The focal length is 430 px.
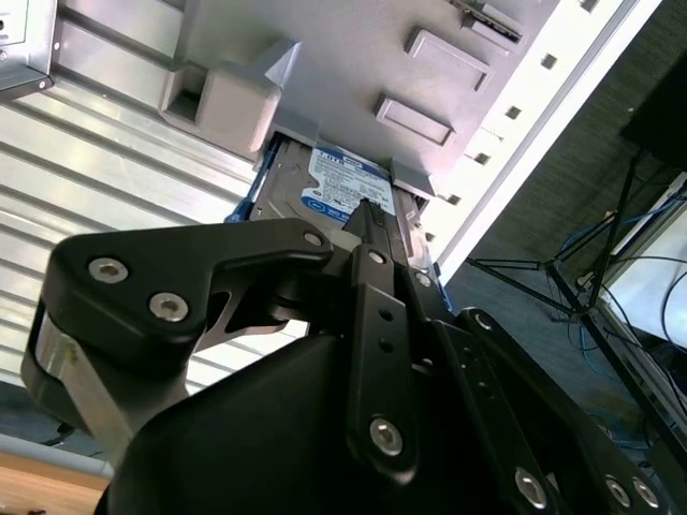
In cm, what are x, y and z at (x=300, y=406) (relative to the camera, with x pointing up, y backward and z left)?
(-2.5, -7.0, 0.7)

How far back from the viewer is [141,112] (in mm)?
316

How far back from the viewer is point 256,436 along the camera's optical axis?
0.062 meters

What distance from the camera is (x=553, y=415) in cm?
9.2

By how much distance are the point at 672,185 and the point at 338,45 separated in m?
0.991

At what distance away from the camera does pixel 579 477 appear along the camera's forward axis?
0.081 metres

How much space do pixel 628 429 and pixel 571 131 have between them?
137.6 cm

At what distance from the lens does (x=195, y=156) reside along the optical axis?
0.333 metres

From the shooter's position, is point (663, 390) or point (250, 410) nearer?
point (250, 410)

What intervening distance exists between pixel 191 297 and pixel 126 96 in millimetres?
295

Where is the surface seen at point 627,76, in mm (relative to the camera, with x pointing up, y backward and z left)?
(434, -1024, -695)

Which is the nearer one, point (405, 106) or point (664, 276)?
point (405, 106)

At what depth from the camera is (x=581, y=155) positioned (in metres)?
1.133

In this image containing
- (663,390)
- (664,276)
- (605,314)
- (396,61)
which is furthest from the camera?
(664,276)

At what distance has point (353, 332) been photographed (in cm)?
8.5

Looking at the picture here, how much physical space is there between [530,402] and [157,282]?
0.279 ft

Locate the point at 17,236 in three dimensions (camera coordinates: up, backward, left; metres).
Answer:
(0.016, -0.374, 0.289)

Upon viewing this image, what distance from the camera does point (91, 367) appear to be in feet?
0.227

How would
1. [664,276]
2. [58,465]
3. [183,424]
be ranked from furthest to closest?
[664,276], [58,465], [183,424]

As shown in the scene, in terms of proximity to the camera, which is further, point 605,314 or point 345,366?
point 605,314

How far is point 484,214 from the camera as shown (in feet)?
1.167

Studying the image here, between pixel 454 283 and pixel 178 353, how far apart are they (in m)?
1.350
